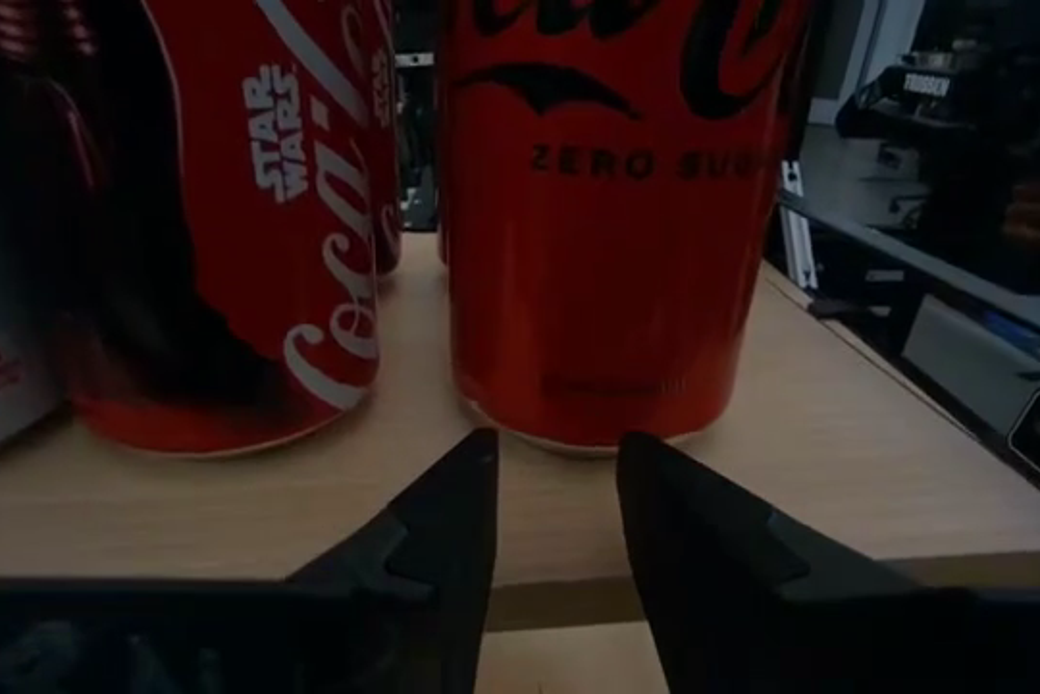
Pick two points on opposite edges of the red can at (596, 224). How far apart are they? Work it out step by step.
Physical size ≈ 6.1 cm
Opposite edges: (445, 224), (765, 224)
Size in the image = 765 − 445 = 320 px
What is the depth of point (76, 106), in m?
0.094
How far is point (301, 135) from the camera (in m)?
0.107
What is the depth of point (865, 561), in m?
0.062
